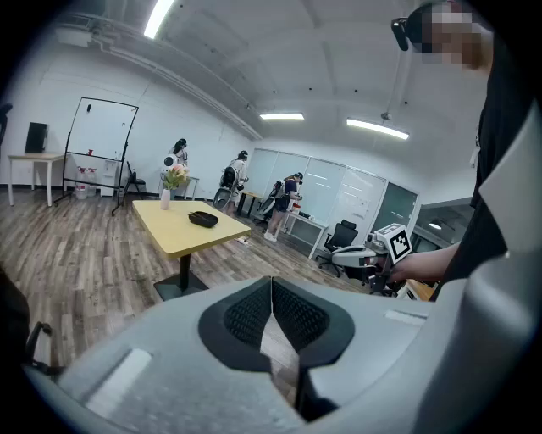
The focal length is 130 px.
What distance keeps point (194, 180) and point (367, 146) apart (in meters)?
5.06

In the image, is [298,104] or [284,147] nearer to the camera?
[298,104]

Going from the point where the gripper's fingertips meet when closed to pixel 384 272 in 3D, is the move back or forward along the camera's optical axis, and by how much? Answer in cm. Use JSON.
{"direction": "forward", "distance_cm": 11.3}

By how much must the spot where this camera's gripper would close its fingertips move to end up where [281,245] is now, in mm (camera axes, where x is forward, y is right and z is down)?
(2696, 236, 611)

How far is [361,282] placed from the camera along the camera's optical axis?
6.911 ft

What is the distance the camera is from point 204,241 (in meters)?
0.57

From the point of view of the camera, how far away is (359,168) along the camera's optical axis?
291.8 cm

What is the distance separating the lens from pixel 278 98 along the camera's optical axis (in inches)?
107.89

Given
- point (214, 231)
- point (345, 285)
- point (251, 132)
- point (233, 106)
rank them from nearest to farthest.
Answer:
point (214, 231) → point (345, 285) → point (233, 106) → point (251, 132)

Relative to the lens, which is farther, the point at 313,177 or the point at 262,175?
the point at 262,175

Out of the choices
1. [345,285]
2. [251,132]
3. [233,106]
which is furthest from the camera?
[251,132]

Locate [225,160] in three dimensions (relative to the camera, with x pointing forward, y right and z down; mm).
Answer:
(3998, -1521, -1868)

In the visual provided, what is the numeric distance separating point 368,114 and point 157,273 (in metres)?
4.68

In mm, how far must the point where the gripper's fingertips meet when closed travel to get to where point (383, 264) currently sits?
287

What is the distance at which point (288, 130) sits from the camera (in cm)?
388.2

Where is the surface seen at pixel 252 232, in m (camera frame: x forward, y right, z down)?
(2.938, -0.417, 0.395)

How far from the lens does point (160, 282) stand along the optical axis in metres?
0.85

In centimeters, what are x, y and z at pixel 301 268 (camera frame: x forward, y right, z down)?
(210.7, 53.1, 92.0)

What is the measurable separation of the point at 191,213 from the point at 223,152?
3810 mm

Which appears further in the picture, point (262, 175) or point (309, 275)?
point (262, 175)

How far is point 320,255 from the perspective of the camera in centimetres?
265.2

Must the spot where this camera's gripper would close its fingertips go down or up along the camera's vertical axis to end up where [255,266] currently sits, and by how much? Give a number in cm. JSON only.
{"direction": "down", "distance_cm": 67.7}

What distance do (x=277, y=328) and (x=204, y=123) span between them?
466.8cm

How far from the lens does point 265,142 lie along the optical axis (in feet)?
14.16

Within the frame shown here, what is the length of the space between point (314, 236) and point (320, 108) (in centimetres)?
349.0

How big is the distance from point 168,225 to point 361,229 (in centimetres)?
370.5

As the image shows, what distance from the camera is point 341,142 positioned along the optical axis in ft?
10.18
